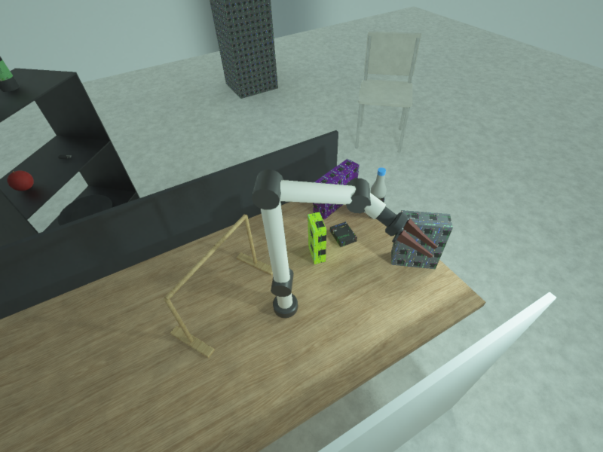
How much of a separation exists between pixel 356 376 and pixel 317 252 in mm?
425

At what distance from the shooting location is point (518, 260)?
2207 mm

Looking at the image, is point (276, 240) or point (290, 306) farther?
point (290, 306)

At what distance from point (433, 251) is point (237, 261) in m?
0.71

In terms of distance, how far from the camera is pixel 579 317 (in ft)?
6.31

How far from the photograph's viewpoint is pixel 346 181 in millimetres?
1405

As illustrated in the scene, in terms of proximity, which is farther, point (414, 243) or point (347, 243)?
point (347, 243)

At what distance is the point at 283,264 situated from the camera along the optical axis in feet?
3.09

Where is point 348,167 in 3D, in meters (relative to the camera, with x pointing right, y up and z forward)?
(0.193, 0.239, 1.402)

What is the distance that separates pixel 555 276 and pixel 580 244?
0.38 m

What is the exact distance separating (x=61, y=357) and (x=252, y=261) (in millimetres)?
661

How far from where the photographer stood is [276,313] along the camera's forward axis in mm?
1126

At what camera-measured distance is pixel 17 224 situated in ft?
4.20

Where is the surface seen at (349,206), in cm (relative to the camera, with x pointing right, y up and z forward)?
(12.2, 4.9, 87.3)

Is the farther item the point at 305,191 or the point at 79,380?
the point at 79,380

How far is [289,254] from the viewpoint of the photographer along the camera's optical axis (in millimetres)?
1309

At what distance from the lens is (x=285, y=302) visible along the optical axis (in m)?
1.08
